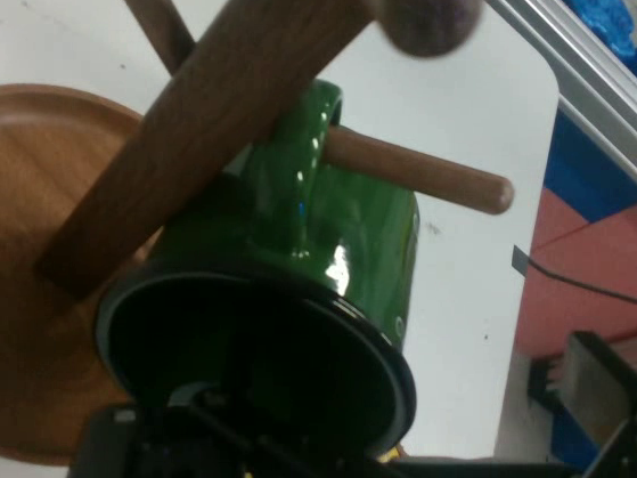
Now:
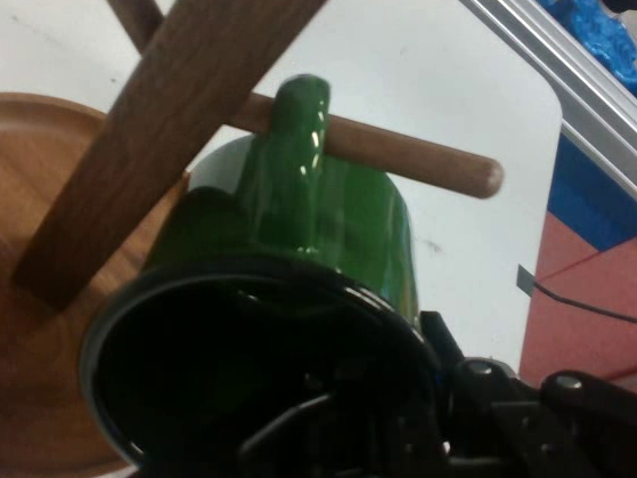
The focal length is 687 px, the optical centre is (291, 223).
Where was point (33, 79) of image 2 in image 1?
[46, 68]
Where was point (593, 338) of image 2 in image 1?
[581, 307]
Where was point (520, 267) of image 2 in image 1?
[515, 248]
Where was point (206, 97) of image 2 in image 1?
[234, 117]
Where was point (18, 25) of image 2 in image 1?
[30, 13]
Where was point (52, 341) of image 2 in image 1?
[73, 329]
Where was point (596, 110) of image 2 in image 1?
[593, 85]
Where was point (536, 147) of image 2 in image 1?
[534, 128]
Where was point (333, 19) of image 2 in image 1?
hidden
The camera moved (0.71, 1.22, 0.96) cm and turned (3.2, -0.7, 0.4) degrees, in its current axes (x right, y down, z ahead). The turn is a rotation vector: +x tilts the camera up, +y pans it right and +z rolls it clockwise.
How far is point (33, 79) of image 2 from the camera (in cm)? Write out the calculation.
Match in image 1: (46, 68)
Lens distortion: small
With the camera's turn undone = (46, 68) rotated by (-3.2, 0.7, -0.4) degrees = (57, 110)
Shift in y = 110 - 79 = 31 px
Pixels from centre = 110 - 223 = -113 px
Depth = (focal length * move down - pixels from centre * move ahead) / shift = (687 * 1.22 - (-113) * 0.96) / 31 = (838.14 - (-108.48)) / 31 = 946.62 / 31 = 30.5 cm
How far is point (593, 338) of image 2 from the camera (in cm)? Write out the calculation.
Match in image 1: (581, 307)
Lens distortion: small
With the camera's turn undone = (581, 307) rotated by (-3.2, 0.7, -0.4) degrees = (594, 345)
Shift in y = 345 - 338 = 7 px, too small to triangulate
Estimated depth ~ 107.0 cm
